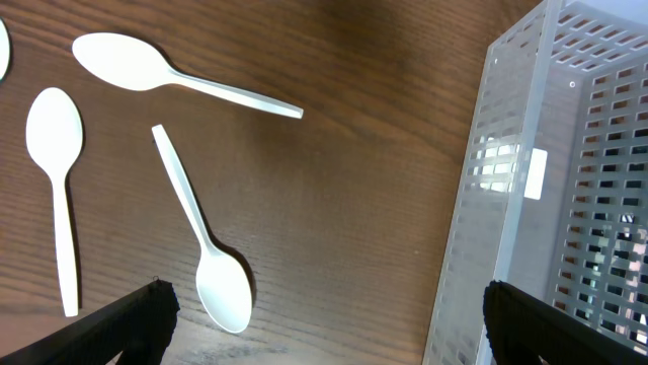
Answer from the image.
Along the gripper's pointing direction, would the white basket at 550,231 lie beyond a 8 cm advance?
Yes
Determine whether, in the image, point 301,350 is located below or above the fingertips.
Below
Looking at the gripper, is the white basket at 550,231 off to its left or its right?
Right
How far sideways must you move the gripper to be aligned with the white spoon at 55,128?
Left by 20 cm
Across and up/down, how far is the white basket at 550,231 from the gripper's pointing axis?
Right by 21 cm, down by 10 cm
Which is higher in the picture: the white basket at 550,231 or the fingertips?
The white basket at 550,231
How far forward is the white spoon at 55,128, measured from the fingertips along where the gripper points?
17 cm
